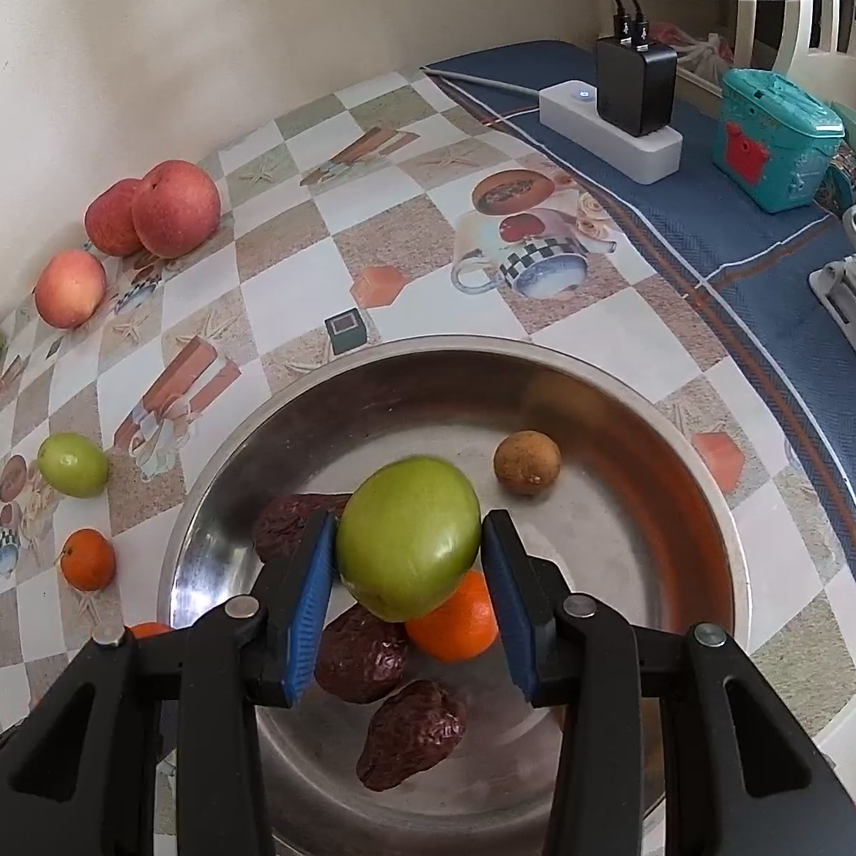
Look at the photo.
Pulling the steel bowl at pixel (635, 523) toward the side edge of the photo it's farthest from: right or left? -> Left
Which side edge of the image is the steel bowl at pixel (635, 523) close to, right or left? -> Right
